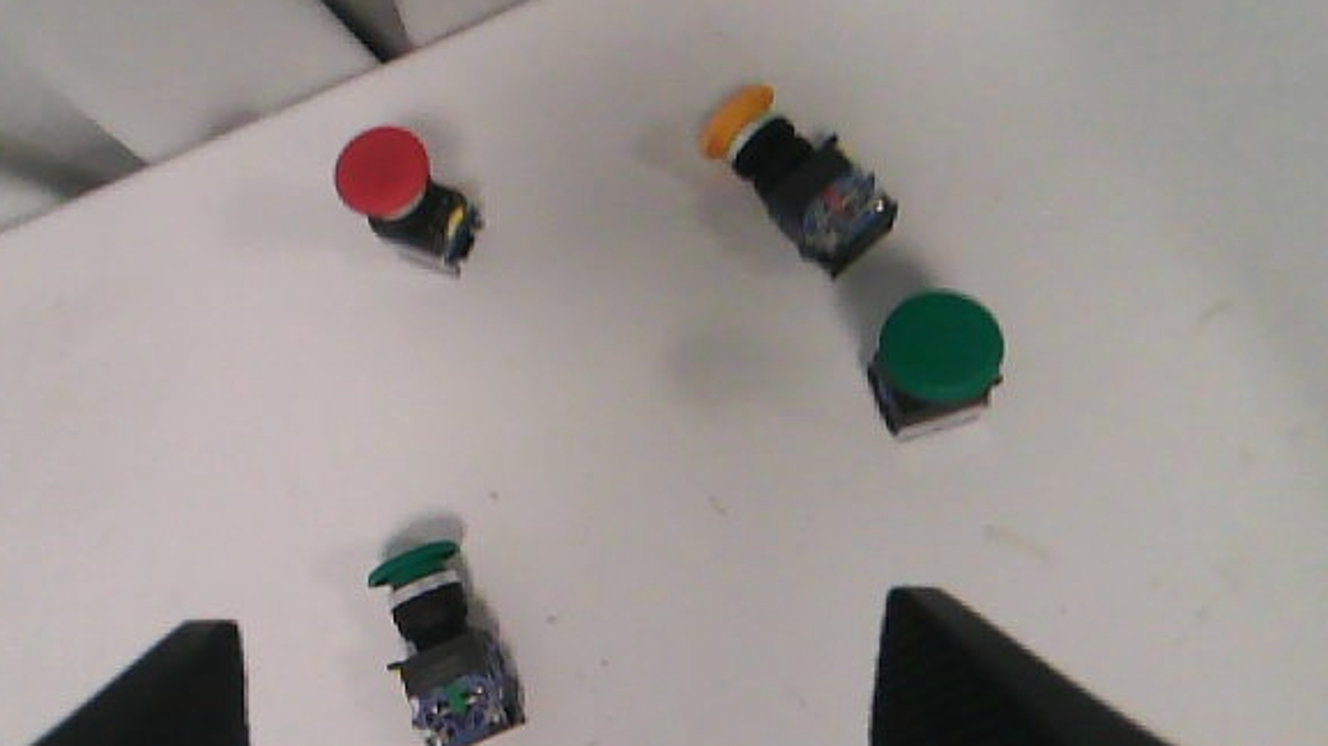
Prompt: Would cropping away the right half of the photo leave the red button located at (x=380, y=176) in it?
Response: yes

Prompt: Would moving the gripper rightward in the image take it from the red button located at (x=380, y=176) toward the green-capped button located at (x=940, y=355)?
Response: yes

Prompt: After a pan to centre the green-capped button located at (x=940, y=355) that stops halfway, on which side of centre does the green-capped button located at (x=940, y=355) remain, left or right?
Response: right

